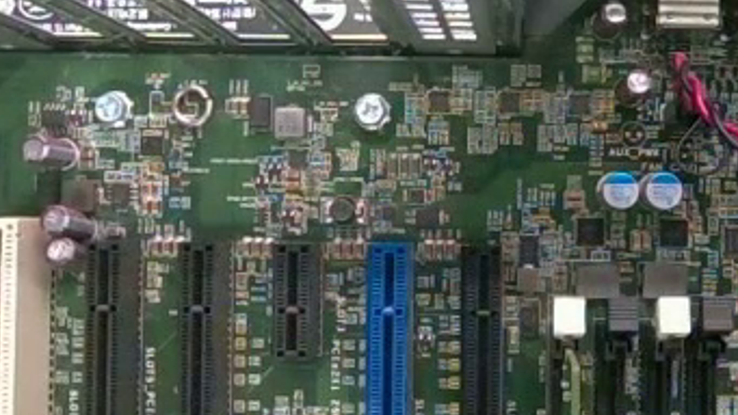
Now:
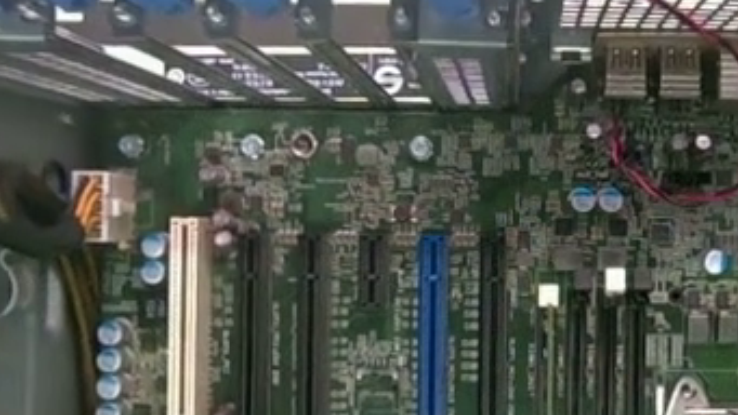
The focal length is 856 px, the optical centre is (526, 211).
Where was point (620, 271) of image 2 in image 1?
[680, 301]
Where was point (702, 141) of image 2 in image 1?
out of view
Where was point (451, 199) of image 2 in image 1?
[418, 190]
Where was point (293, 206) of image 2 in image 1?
[176, 200]
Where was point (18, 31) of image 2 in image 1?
out of view
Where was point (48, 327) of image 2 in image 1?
out of view
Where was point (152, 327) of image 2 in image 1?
out of view
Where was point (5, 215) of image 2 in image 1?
out of view
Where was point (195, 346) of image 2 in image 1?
out of view
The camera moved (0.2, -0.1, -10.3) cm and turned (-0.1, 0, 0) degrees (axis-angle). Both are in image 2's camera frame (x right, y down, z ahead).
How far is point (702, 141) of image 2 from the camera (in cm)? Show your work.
Same point in image 1: out of view, so can't triangulate
Depth by eye ≈ 28.6 cm
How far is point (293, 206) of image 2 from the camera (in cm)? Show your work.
Same point in image 1: (176, 200)
Lens distortion: small
With the camera's turn undone = (176, 200) rotated by (0.1, 0, 0) degrees = (176, 199)
Disparity in x = 176 - 293 = -117 px
Pixels from centre = 176 - 526 = -350 px
Depth = (focal length × move right - pixels from centre × move ahead) / disparity = (856 × 0.2 - (-350) × (-10.3)) / (-117) = (171.2 - 3605) / (-117) = -3433.8 / (-117) = 29.3 cm
